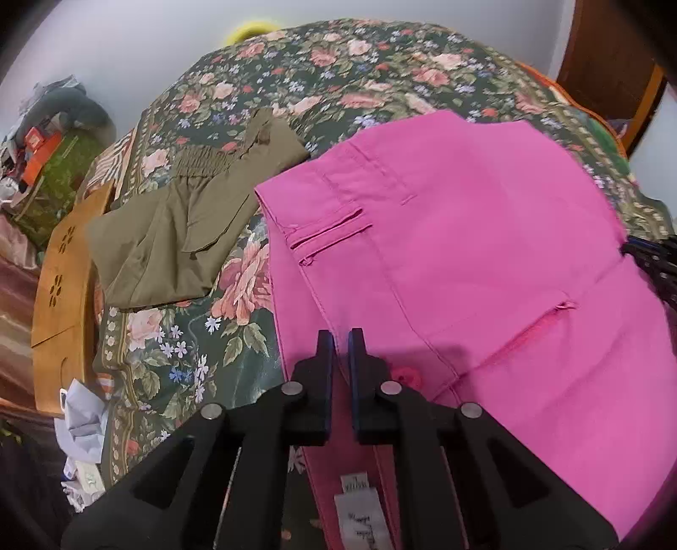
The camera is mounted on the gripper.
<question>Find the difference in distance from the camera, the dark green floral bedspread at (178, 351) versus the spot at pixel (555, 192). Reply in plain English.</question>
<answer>Close to 6.4 cm.</answer>
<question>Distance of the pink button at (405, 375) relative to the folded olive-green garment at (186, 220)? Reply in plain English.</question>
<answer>About 29.2 cm.</answer>
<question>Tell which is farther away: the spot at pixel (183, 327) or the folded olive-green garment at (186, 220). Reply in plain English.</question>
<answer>the folded olive-green garment at (186, 220)</answer>
